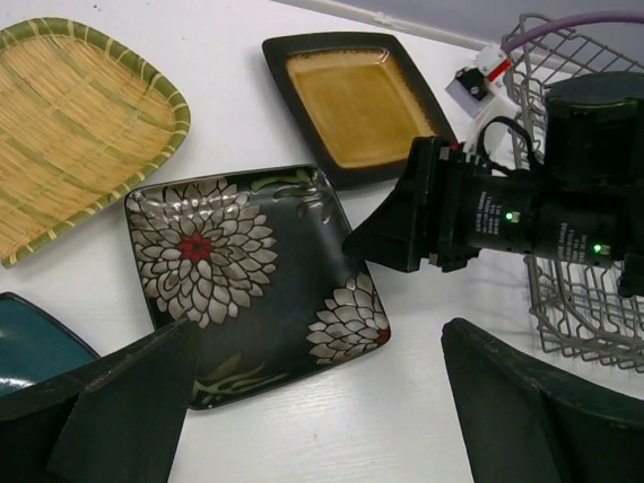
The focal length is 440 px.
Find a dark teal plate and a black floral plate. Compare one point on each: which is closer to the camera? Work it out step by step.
Dark teal plate: at (23, 347), depth: about 29.7 cm
Black floral plate: at (238, 254), depth: about 39.3 cm
Depths: 29.7 < 39.3
Closer to the camera: dark teal plate
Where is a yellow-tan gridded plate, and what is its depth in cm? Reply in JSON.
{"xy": [78, 119], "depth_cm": 37.5}
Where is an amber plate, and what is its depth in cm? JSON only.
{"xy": [359, 98], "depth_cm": 51.5}
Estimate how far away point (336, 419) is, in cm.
37.6
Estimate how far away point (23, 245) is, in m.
0.313
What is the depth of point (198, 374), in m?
0.336
